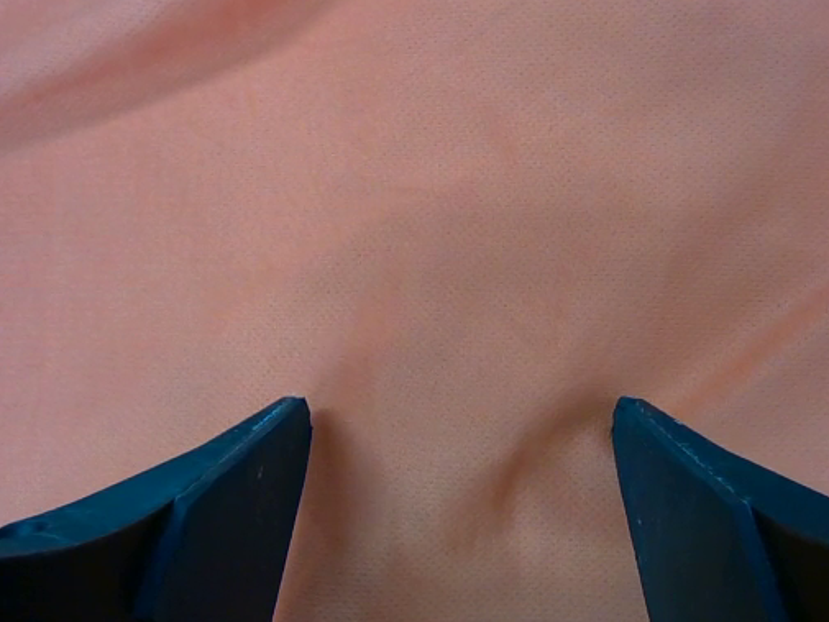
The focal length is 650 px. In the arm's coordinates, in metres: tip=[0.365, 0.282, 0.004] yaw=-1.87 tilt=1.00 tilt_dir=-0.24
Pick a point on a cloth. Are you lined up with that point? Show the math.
Cloth: at (460, 191)
Spot straight below the gripper: (459, 414)
Error right in the image ≈ 0.001 m
Error up in the image ≈ 0.056 m
Image right, in the arm's axes = (cos(yaw), sin(yaw)) = (cos(-1.87), sin(-1.87)) = (-0.295, -0.956)
Image up, in the arm's axes = (-sin(yaw), cos(yaw)) = (0.956, -0.295)
Move = error right × image right + error up × image up = 0.001 × (-0.295, -0.956) + 0.056 × (0.956, -0.295) = (0.053, -0.017) m
Goal = tip + move = (0.365, 0.282) + (0.053, -0.017) = (0.418, 0.265) m
Distance to move = √(0.053² + (-0.017)²) = 0.056 m
Lined up (within 0.02 m)? 0.056 ≥ 0.02, so no
